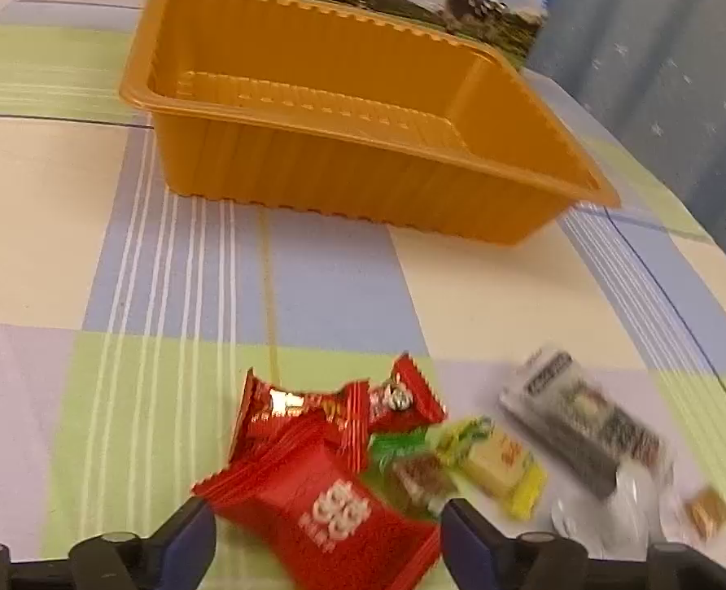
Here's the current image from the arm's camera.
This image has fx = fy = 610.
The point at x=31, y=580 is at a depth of 77 mm.
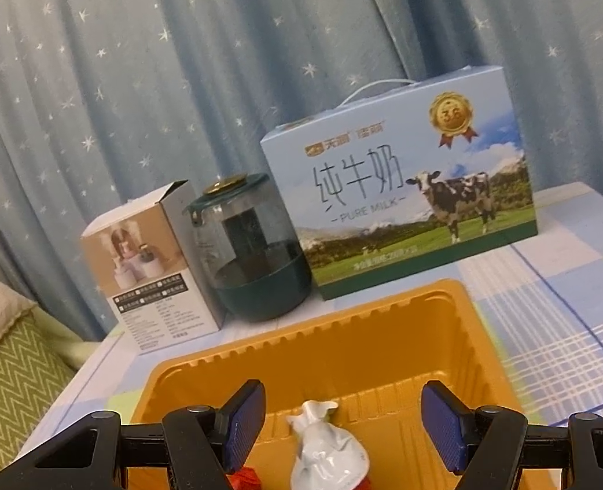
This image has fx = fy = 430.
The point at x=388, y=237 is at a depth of 479 mm.
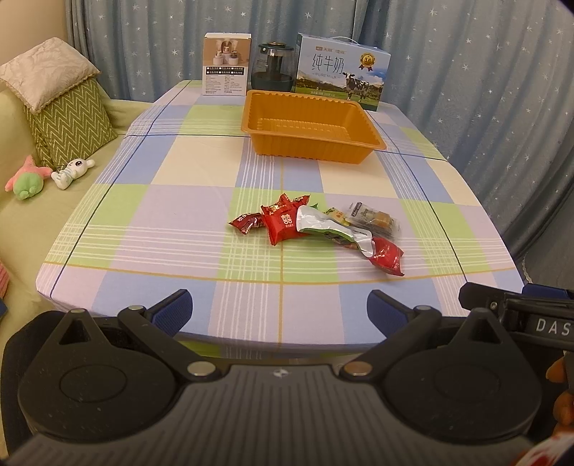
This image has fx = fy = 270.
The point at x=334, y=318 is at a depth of 290 mm.
